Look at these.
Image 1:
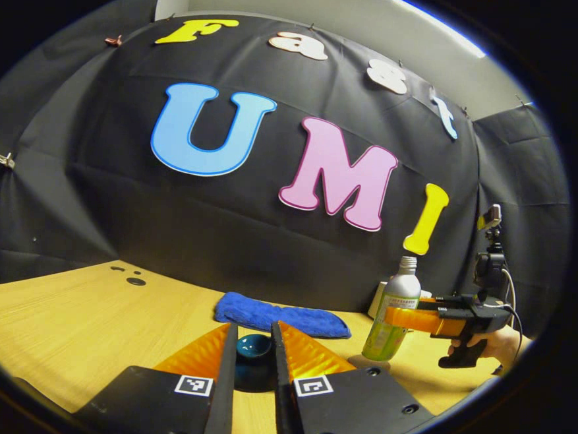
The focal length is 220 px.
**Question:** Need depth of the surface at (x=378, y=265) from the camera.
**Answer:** I'd say 0.719 meters.

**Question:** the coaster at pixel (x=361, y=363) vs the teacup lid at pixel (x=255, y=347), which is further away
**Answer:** The more distant is the coaster.

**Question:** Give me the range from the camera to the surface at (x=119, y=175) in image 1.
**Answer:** 0.486 meters from the camera.

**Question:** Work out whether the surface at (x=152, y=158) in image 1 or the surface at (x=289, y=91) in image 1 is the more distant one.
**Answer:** the surface at (x=289, y=91) in image 1

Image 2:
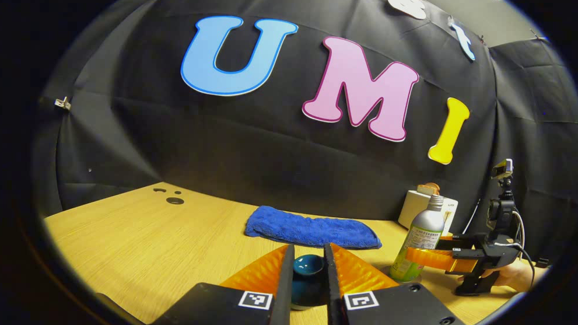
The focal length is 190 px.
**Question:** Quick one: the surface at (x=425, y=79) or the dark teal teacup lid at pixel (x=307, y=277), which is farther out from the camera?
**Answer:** The surface at (x=425, y=79) is more distant.

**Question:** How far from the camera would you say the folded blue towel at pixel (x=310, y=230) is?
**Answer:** Approximately 0.432 meters.

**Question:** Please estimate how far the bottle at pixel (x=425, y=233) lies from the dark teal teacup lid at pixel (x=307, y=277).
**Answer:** I get 0.236 meters.

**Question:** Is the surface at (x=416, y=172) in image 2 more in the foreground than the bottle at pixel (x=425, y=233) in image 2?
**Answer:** no

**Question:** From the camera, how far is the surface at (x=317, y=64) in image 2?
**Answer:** About 0.516 meters.

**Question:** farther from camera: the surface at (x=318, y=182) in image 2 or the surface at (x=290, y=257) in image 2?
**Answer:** The surface at (x=318, y=182) in image 2 is the more distant one.

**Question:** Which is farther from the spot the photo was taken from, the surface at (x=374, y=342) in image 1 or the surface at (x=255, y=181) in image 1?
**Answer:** The surface at (x=255, y=181) in image 1, I'd say.

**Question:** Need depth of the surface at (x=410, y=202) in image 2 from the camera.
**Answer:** 0.599 meters, roughly.

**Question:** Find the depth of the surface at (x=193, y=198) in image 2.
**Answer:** Depth: 0.569 meters.

